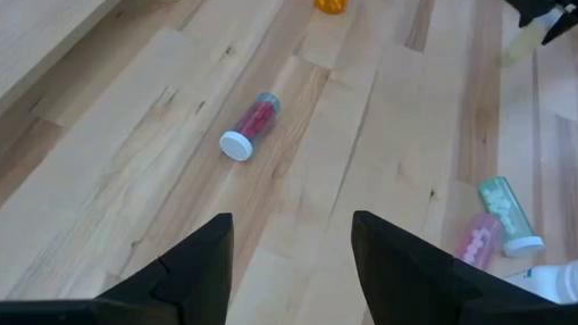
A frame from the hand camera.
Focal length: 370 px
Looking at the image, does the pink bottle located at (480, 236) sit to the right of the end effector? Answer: yep
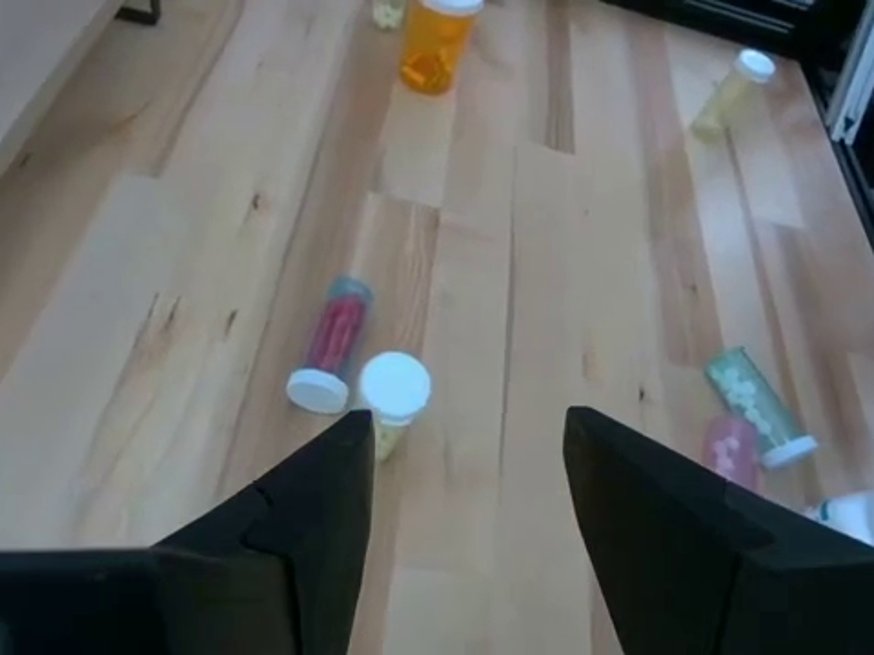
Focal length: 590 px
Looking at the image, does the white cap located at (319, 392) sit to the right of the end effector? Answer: nope
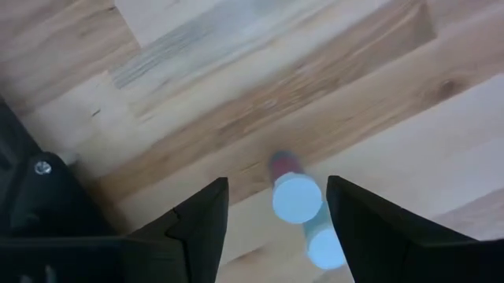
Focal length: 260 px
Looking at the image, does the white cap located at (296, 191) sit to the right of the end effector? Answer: yep
